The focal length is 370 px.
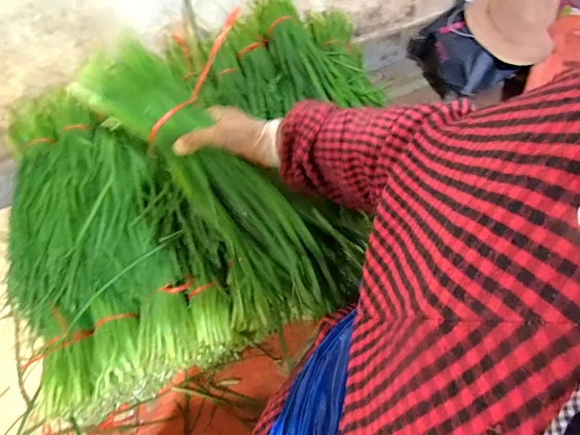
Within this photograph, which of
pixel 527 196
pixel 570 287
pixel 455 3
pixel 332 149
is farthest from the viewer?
pixel 455 3

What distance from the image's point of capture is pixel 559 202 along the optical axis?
142 mm

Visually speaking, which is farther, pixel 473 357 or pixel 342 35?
pixel 342 35

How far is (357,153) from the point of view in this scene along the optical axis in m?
0.379

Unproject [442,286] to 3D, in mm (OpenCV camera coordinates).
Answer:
(73, 33, 176)

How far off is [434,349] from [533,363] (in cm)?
4.3

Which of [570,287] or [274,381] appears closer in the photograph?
[570,287]

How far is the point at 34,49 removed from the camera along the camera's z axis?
0.757m

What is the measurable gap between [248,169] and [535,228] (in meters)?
0.341

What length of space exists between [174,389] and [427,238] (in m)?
0.746

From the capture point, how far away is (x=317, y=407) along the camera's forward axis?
353 mm

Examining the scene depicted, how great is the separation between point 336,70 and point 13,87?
704mm

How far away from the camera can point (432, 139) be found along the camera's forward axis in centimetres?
29.2

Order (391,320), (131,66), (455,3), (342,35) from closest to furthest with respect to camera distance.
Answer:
(391,320)
(131,66)
(342,35)
(455,3)

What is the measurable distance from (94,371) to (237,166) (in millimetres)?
462

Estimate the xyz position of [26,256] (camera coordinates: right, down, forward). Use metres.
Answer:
(-0.498, 0.074, 0.691)

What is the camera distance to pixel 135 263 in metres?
0.657

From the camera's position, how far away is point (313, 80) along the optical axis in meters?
0.732

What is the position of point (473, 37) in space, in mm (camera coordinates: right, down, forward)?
(519, -511, 1037)

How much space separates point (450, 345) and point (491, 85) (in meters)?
1.174

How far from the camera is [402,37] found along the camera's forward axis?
1.103 meters

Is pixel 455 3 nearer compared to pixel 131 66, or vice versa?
pixel 131 66

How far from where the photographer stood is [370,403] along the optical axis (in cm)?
21.9
